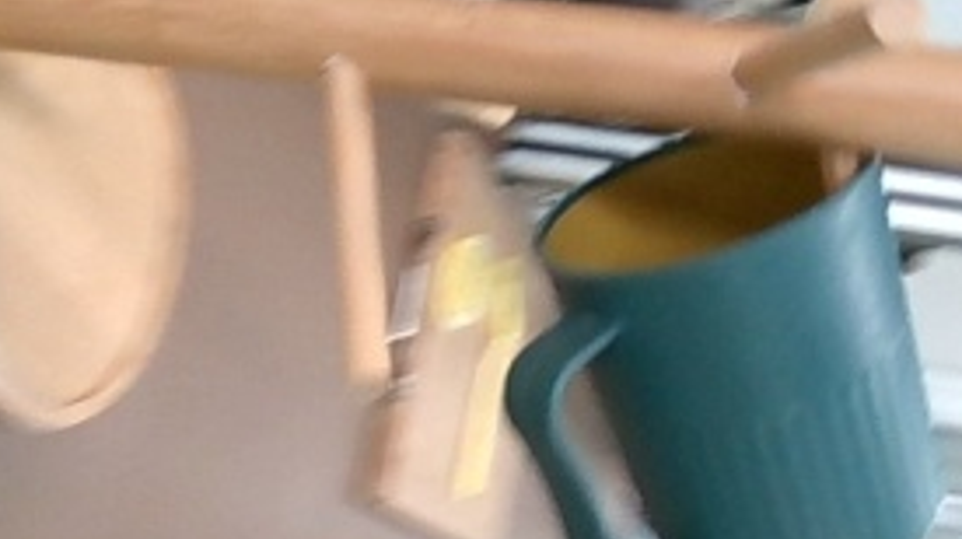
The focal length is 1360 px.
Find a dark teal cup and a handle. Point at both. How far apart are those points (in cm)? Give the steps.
Dark teal cup: at (736, 320), depth ≈ 29.0 cm
Handle: at (543, 372), depth ≈ 29.3 cm
Offset in the image plane ≈ 4.3 cm
Depth offset = 29.3 - 29.0 = 0.3 cm
Straight-line distance = sqrt(offset in the image plane^2 + depth offset^2) = sqrt(4.3^2 + 0.3^2) = 4.3 cm
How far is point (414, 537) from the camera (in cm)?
94.5
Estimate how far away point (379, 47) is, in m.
0.30
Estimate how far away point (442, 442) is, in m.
0.91
